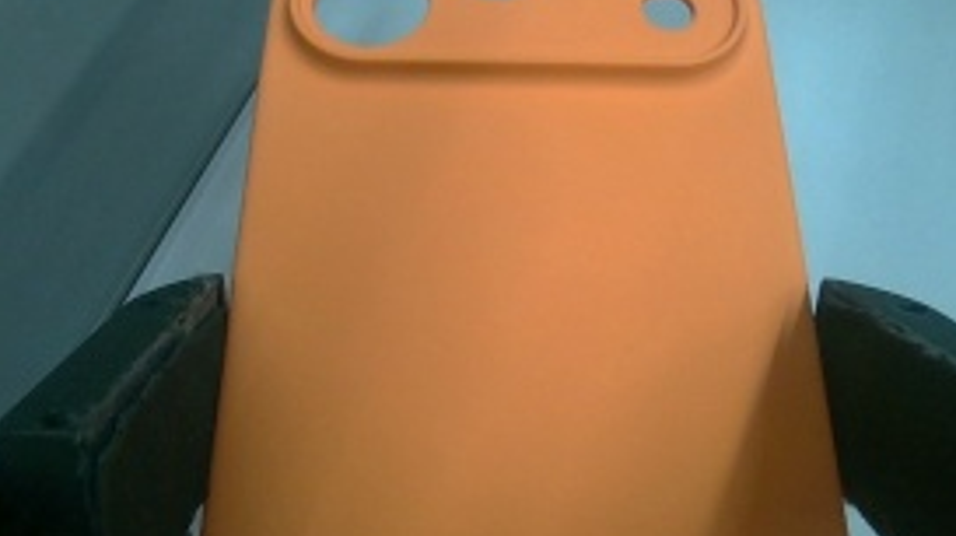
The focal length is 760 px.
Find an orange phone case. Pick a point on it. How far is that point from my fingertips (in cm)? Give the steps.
Where the fingertips would meet: pixel (516, 324), depth ≈ 11.4 cm
Orange phone case: pixel (527, 509), depth ≈ 7.8 cm
Forward = object depth - fingertip depth = 7.8 - 11.4 = -3.6 cm
Right of the fingertips ≈ -0.2 cm
Down from the fingertips ≈ 1.7 cm
Distance = √(forward² + right² + down²) = √((-3.6)² + (-0.2)² + 1.7²) = 4.0 cm
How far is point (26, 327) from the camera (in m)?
0.162
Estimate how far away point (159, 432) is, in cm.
7.0
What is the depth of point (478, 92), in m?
0.095
